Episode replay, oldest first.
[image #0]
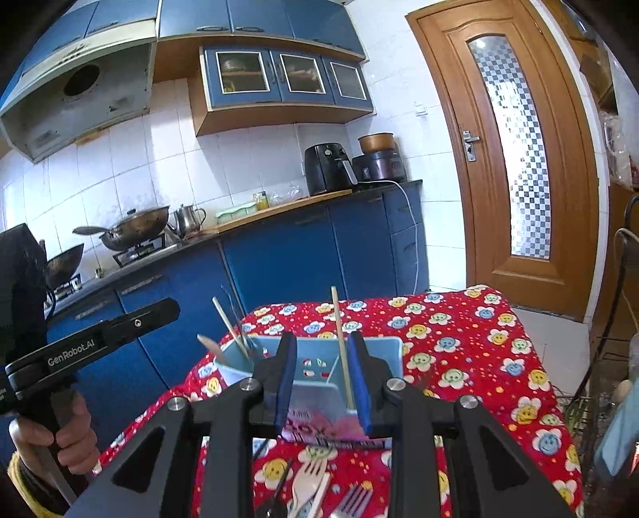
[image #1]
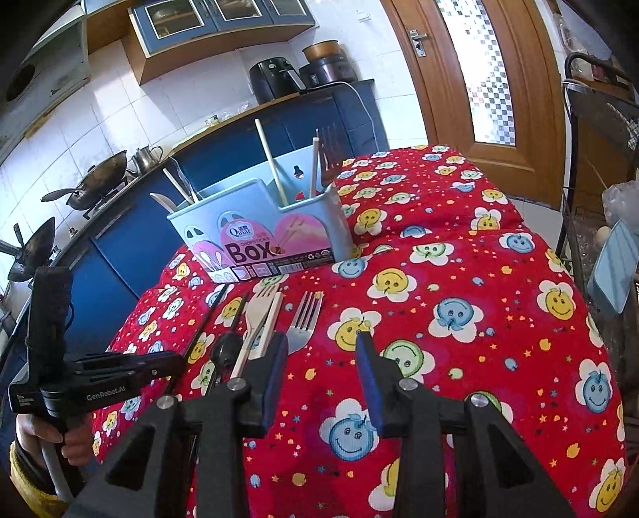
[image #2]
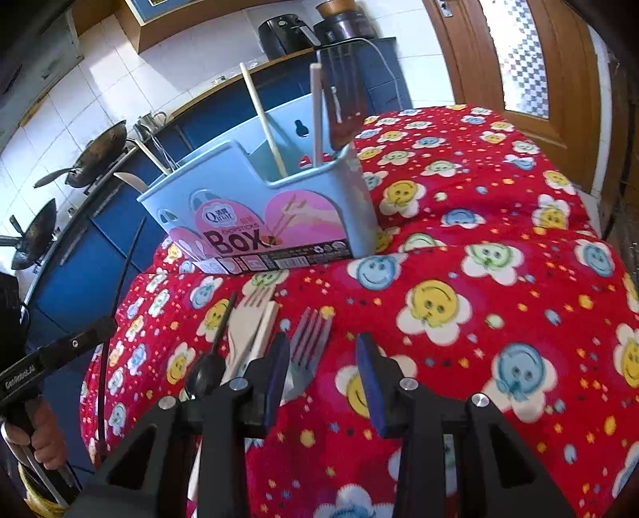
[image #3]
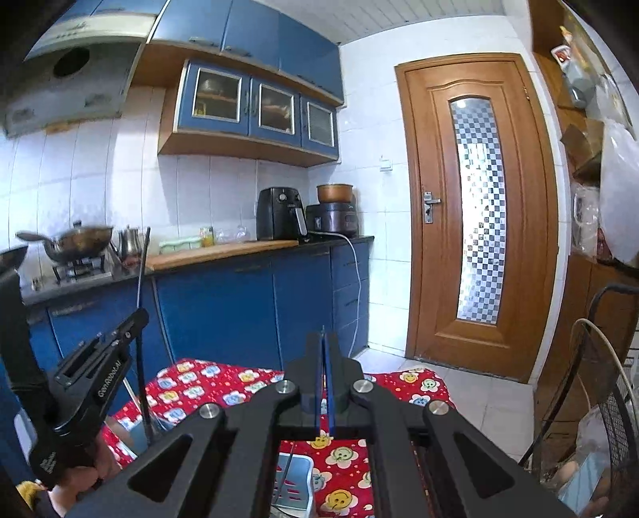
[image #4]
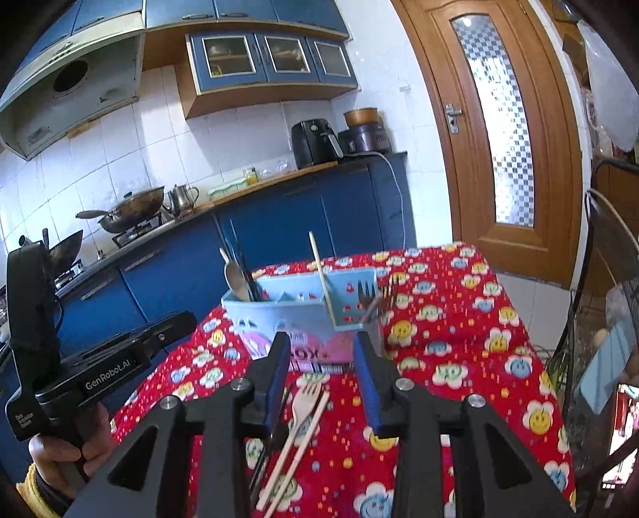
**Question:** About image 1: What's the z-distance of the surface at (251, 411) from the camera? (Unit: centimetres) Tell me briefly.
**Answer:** Roughly 6.8 centimeters.

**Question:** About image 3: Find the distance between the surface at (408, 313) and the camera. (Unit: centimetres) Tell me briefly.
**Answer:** It's 143.8 centimeters away.

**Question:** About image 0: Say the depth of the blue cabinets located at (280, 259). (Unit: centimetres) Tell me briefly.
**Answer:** It's roughly 87.9 centimeters from the lens.

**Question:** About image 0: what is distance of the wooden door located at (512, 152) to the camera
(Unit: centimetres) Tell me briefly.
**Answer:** About 85.6 centimeters.

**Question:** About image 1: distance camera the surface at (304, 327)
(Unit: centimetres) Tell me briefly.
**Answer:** Approximately 19.1 centimeters.

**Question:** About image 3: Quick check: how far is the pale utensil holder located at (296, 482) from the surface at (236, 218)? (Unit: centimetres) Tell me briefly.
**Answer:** They're about 136.6 centimeters apart.

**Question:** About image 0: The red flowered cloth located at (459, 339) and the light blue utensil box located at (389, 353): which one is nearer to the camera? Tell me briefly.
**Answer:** The light blue utensil box is closest.

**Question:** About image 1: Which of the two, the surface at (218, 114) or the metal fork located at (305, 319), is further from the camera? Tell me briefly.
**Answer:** the surface at (218, 114)

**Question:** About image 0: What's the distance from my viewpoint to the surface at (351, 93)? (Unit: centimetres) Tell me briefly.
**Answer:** The depth is 121.8 centimeters.

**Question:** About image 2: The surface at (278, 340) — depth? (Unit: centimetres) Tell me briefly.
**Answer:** Looks like 10.9 centimeters.

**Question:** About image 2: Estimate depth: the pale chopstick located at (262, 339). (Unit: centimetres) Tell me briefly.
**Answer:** Estimated at 14.7 centimeters.

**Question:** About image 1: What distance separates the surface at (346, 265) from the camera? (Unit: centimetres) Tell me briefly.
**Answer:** Around 22.8 centimeters.

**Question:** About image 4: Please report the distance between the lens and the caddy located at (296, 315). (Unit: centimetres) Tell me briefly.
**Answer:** The caddy located at (296, 315) sits about 25.7 centimeters away.

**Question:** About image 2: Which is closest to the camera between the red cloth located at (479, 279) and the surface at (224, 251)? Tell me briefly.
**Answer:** The red cloth located at (479, 279) is in front.

